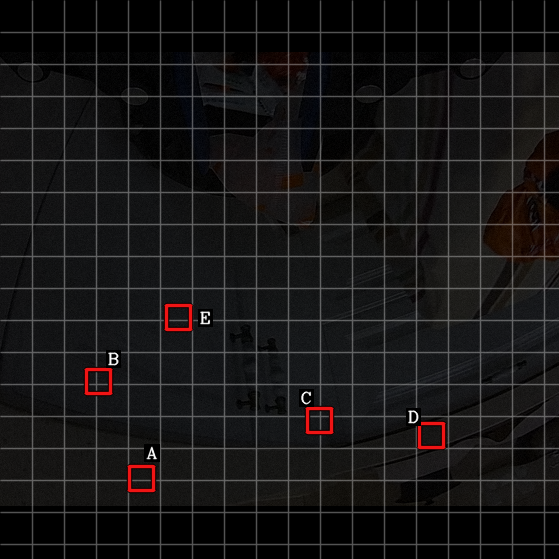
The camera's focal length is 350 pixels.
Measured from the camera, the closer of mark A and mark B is mark A.
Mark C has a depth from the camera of 72.6 cm.
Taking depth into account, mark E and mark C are 49.2 cm apart.
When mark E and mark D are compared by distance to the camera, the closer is mark E.
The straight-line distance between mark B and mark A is 7.9 cm.
